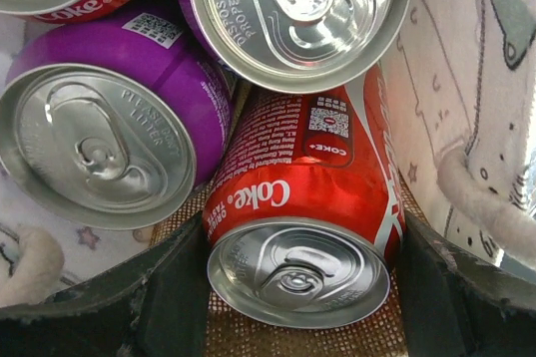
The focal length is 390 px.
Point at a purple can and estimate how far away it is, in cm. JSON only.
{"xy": [113, 115], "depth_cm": 9.9}
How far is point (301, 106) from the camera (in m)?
0.118
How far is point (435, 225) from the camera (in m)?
0.139
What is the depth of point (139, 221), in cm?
12.0
